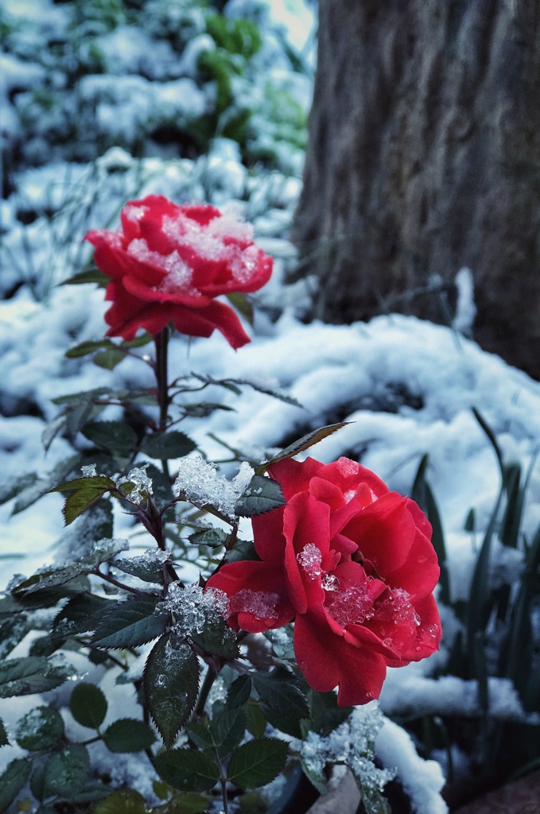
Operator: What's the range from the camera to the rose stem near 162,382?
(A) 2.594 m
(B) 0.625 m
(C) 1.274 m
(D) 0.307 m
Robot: D
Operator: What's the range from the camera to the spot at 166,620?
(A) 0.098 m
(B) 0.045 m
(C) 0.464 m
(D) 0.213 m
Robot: D
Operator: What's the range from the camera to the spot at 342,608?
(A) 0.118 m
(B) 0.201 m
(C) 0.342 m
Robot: B
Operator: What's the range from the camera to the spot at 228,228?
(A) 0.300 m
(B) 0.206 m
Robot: A
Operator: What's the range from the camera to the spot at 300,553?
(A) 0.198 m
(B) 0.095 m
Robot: A
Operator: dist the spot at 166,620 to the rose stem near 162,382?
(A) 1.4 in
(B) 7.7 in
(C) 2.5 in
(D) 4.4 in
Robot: D
